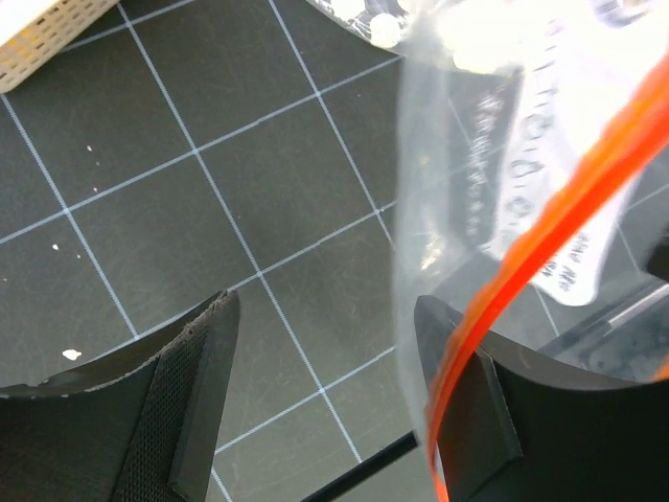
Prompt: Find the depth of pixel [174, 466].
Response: 9.0 cm

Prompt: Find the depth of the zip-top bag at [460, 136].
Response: 35.7 cm

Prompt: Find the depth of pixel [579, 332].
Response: 37.8 cm

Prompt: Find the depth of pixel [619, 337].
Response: 38.2 cm

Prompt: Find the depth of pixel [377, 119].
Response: 34.5 cm

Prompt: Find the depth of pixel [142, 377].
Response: 7.7 cm

